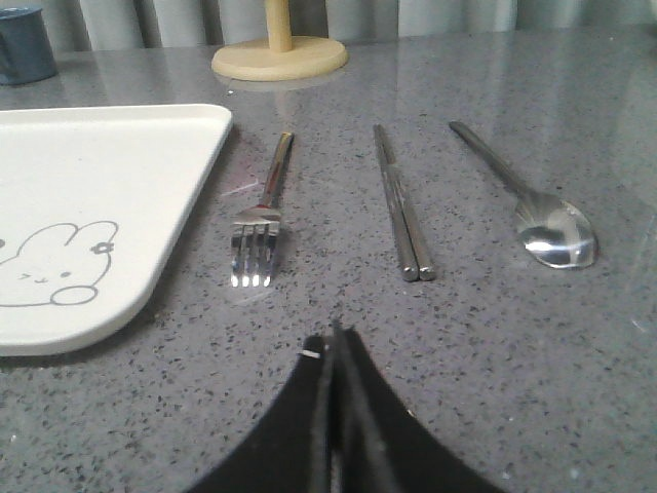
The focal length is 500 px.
Which direction, left or right, in the camera's frame, would you tell someone to slide the spoon at (552, 228) so it sits level with the gripper side to side?
left
Would shifting the gripper slightly leftward, as seen by the camera, bring it nearer to the spoon at (552, 228)?
no
